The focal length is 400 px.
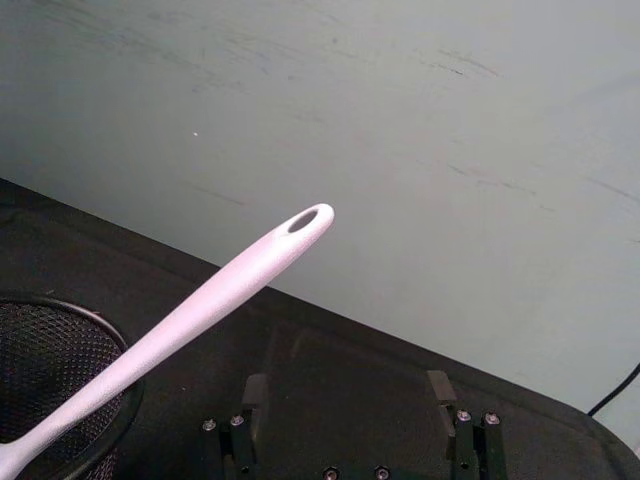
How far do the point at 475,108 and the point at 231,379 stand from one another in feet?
1.71

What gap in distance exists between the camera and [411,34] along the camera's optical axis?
0.57m

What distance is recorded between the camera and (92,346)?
161 millimetres

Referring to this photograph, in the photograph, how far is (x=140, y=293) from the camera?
32.4 centimetres

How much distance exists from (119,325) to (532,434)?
0.36m

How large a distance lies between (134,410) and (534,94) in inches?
25.09

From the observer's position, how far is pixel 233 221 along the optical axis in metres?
0.72

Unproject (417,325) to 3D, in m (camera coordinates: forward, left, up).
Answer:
(0.742, -0.185, -0.161)

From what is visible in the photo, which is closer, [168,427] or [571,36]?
[168,427]

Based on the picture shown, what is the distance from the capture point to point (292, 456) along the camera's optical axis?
10.02 inches

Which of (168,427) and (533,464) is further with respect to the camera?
(533,464)

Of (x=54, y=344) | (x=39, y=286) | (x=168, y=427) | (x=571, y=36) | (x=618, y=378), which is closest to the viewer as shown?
(x=54, y=344)

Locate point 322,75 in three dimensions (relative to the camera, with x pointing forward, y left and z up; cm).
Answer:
(60.8, -0.5, 25.5)

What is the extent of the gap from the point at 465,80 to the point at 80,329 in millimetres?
589

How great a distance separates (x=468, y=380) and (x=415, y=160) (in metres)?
0.37

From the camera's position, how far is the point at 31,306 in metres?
0.16

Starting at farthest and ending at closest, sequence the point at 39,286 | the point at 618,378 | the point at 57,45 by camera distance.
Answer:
the point at 618,378 → the point at 57,45 → the point at 39,286

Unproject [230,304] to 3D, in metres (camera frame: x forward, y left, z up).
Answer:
(0.131, 0.030, -0.021)

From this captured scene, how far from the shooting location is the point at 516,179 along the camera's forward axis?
618 millimetres

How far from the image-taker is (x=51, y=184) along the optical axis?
2.504 ft

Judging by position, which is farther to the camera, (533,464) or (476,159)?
(476,159)

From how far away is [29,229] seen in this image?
34.5 cm

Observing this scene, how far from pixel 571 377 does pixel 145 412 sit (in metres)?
0.78
